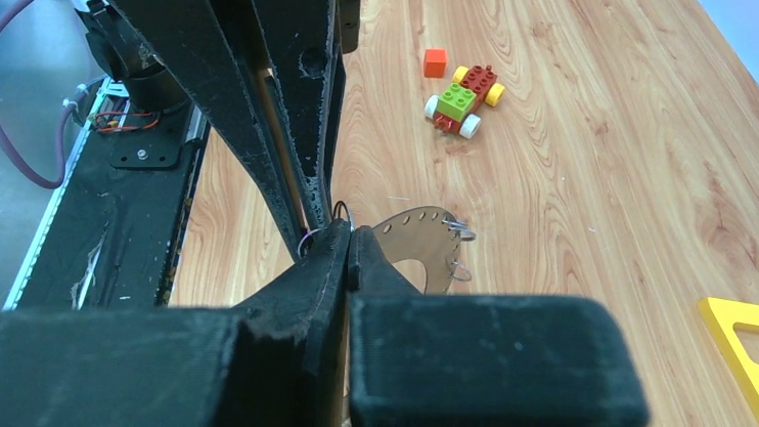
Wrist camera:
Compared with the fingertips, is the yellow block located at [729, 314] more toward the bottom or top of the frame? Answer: bottom
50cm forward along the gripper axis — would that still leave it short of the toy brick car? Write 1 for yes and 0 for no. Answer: 0
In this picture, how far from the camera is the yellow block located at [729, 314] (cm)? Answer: 38.7
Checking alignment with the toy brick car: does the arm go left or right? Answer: right
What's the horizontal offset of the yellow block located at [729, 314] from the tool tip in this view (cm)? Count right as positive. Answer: 32.7
